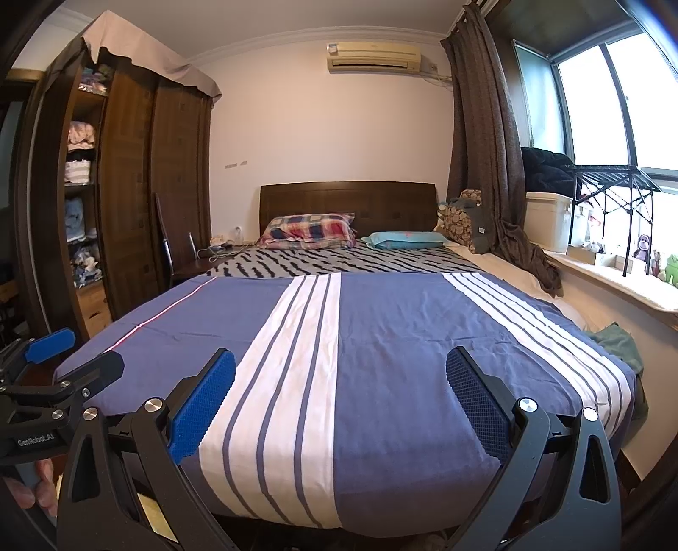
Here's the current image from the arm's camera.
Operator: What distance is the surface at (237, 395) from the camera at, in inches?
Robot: 15.5 in.
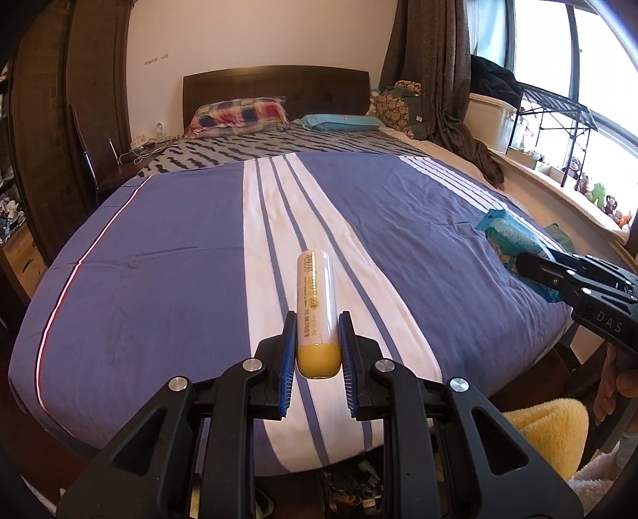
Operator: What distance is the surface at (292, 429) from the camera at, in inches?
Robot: 7.8 in.
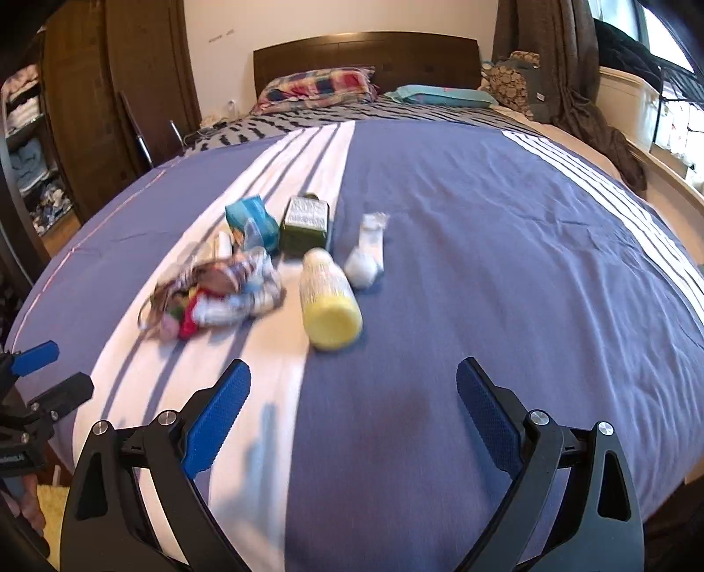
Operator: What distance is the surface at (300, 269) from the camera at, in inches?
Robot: 8.4 in.
